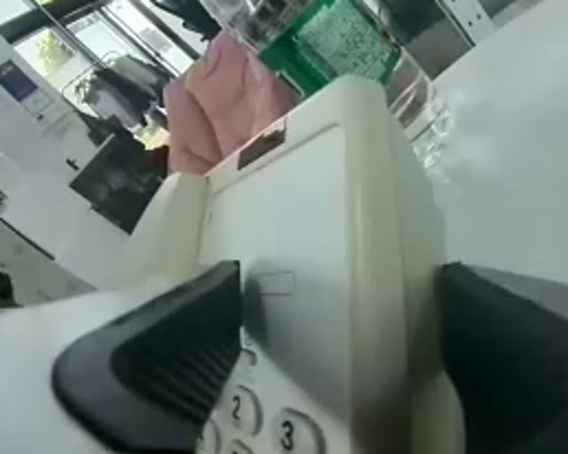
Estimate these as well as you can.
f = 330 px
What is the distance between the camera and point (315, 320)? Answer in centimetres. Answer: 9.0 cm.
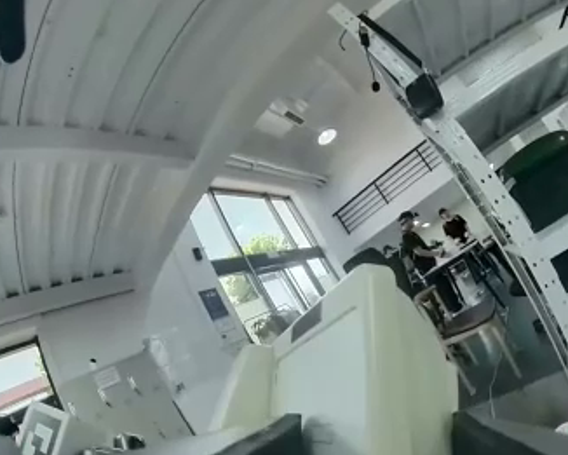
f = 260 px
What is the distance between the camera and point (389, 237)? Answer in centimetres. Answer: 696.1 cm.
